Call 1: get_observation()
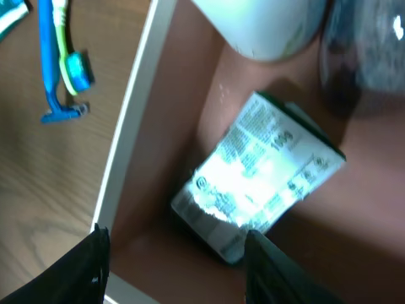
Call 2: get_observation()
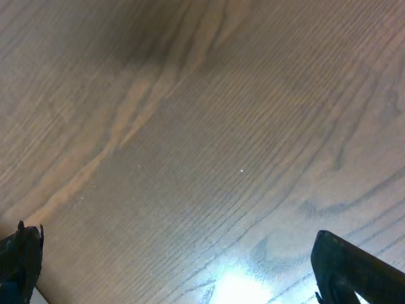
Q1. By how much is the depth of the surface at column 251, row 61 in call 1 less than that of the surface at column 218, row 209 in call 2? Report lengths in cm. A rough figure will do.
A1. 13 centimeters

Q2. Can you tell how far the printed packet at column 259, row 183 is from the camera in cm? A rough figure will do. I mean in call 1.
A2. 15 centimeters

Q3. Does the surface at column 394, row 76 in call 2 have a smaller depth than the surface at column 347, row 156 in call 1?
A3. nope

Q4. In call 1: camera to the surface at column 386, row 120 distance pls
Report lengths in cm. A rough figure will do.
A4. 15 centimeters

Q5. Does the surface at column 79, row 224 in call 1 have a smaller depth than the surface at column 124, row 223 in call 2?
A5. yep

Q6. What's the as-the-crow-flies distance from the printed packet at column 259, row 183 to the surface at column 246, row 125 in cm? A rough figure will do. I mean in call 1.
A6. 3 centimeters

